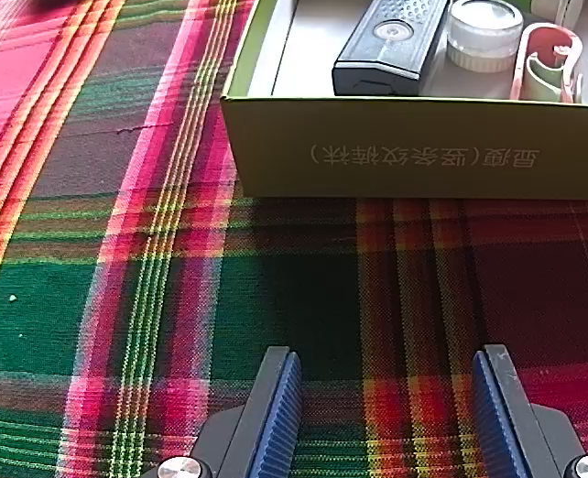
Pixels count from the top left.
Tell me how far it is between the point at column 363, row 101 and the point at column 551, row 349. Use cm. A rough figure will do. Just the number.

8

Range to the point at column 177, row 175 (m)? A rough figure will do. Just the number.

0.18

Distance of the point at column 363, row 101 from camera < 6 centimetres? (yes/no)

No

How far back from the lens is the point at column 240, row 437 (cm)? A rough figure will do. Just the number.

9

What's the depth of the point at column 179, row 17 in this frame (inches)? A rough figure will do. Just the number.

10

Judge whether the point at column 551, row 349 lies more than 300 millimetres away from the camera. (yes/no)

No

